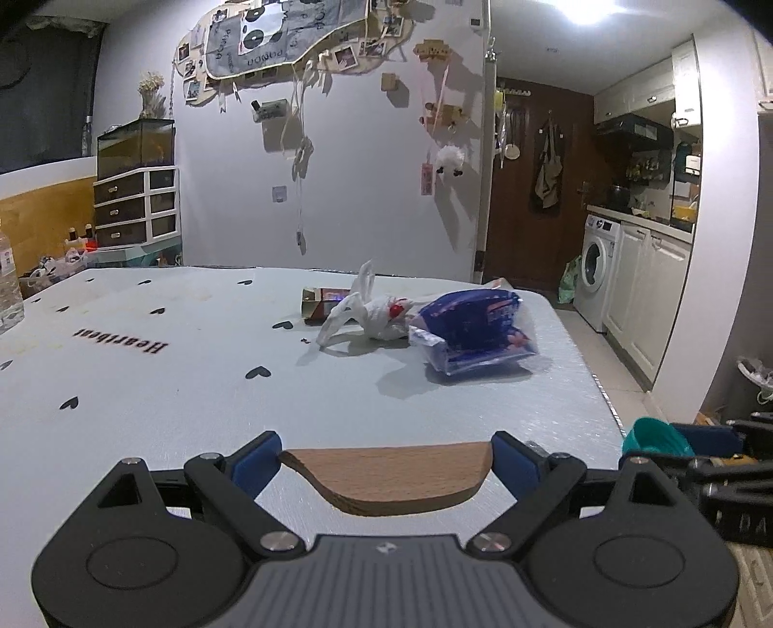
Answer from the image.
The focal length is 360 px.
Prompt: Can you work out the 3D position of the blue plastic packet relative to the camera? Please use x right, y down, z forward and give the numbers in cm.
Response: (8.4, -2.4, 36.6)

